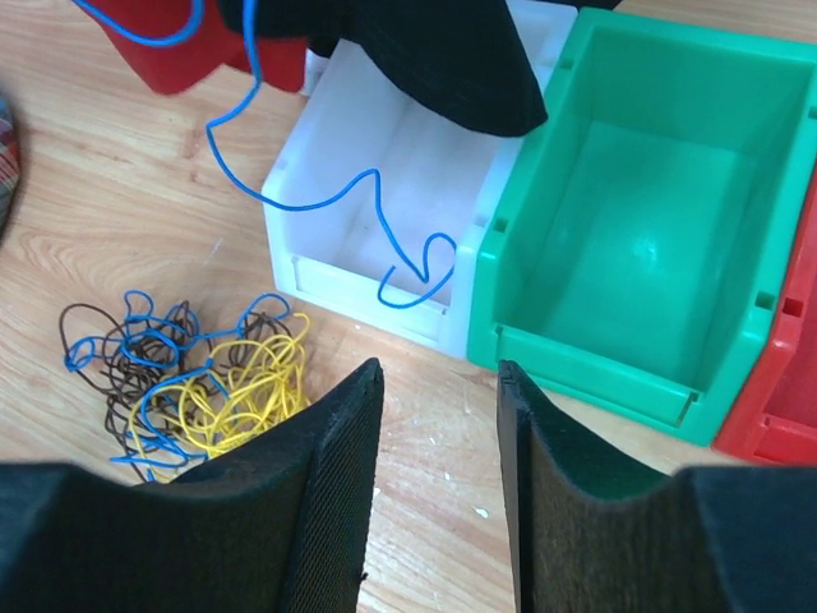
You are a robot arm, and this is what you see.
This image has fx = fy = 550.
> Cropping away the half of the image without the part of the red cloth at [172, 67], which half would be kept, left or right?
A) right B) left
B) left
> Facing the lens head-on, would the red cloth at [172, 67] be off to your left or right?
A) left B) right
B) right
